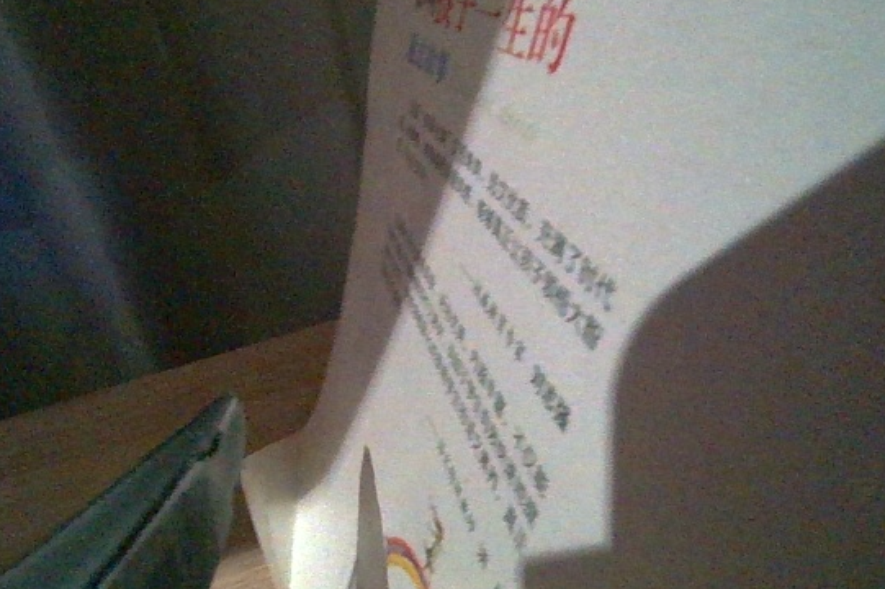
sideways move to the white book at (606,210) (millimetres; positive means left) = -13
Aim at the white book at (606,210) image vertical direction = up
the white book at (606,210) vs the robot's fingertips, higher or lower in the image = higher
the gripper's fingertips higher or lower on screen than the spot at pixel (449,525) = higher
